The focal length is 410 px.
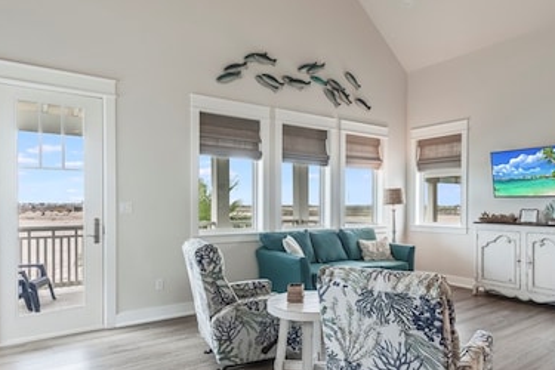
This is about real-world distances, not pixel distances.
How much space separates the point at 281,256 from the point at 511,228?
2.95 m

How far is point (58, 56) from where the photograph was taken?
13.7ft

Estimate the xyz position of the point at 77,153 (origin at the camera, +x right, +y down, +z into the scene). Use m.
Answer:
(-1.91, -0.29, 4.25)

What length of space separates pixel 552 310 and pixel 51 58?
600 centimetres

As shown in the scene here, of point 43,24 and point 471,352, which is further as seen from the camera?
point 43,24

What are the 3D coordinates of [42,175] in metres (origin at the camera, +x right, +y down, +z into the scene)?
(-2.15, -0.07, 4.07)

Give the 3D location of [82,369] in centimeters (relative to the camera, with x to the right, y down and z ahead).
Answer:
(-147, 141, 323)

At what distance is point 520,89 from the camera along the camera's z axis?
214 inches

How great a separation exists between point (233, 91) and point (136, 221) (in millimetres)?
1921

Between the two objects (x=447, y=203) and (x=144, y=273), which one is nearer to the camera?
(x=144, y=273)

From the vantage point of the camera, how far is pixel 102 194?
433 cm

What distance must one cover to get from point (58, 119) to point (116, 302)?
187 centimetres

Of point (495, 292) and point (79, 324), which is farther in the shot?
point (495, 292)

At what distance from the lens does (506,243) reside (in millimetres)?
5048

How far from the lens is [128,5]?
4539mm

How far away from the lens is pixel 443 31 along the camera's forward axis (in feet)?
19.7

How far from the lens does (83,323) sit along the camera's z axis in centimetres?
419

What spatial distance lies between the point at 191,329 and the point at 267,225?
169 centimetres

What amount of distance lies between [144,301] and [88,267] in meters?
0.67

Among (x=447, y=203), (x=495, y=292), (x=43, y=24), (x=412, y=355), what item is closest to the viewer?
(x=412, y=355)

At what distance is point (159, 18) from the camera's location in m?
4.72

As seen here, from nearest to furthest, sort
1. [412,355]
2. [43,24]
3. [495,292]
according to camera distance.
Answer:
[412,355] → [43,24] → [495,292]

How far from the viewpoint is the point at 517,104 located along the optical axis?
544cm
